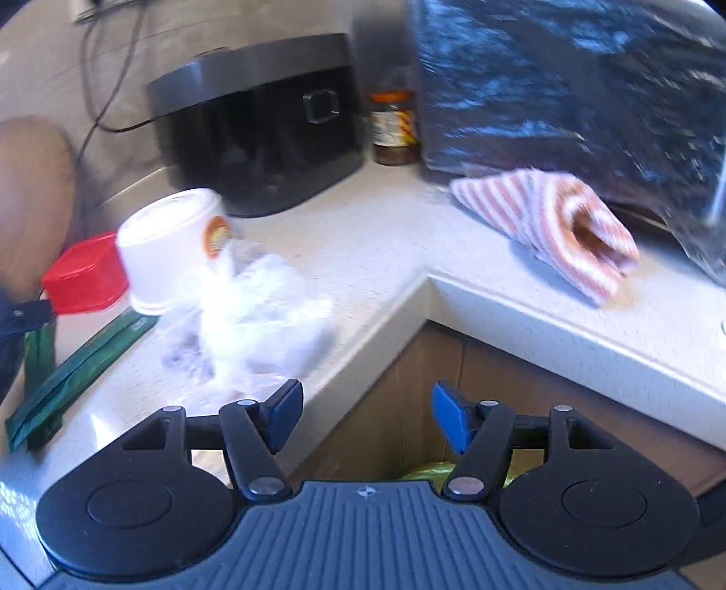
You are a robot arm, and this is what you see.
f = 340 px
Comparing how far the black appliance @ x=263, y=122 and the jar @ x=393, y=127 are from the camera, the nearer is the black appliance.
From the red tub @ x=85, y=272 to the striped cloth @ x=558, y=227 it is 0.48 m.
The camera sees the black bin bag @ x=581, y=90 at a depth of 0.21 m.
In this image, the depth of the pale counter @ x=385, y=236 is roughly 0.34 m.
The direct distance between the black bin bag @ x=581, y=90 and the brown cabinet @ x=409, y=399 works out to 0.35 m.
